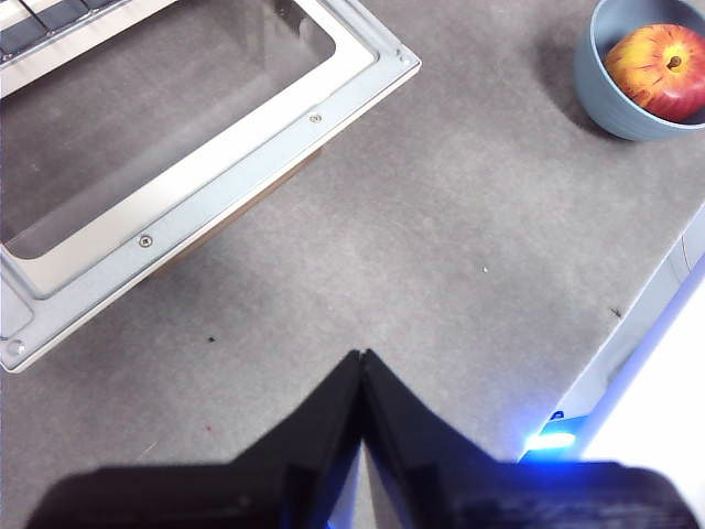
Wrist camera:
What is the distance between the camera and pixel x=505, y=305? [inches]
Approx. 13.3 inches

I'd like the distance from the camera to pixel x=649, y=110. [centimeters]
Approx. 35.9 centimeters

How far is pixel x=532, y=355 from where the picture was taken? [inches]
Approx. 13.0 inches

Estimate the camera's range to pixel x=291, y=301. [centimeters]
Approx. 31.0 centimeters

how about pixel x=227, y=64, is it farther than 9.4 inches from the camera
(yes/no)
Yes

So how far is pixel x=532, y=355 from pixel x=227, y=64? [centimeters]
Approx. 28.8 centimeters

